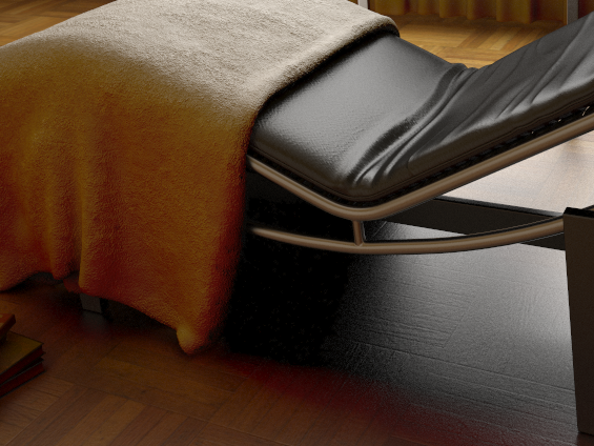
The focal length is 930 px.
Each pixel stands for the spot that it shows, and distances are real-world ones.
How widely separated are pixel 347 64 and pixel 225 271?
45 cm

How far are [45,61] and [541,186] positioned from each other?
3.55 ft

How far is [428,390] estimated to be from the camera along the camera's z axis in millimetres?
1461

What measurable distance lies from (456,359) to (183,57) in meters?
0.66

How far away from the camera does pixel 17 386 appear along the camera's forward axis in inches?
62.0

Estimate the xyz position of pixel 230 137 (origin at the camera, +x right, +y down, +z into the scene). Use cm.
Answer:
(-10, -13, 143)

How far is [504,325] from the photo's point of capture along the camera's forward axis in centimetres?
159

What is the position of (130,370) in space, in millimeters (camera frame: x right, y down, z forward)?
(-269, 236, 1584)

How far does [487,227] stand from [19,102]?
0.84 meters

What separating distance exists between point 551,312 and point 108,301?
31.5 inches

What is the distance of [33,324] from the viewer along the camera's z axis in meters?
1.74

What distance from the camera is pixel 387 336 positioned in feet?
5.23

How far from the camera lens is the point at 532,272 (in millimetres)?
1720

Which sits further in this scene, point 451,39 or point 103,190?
point 451,39

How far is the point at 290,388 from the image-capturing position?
1500 millimetres

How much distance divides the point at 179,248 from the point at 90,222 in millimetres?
162

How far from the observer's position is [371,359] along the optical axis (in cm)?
154

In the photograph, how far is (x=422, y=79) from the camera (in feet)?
5.63

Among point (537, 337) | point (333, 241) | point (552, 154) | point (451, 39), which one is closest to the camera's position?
point (333, 241)

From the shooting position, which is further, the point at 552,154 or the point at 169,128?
the point at 552,154

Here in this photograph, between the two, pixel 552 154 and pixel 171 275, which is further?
pixel 552 154

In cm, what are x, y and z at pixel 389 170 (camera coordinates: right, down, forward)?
(14, -8, 138)

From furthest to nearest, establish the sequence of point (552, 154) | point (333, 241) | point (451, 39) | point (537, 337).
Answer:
point (451, 39) → point (552, 154) → point (537, 337) → point (333, 241)
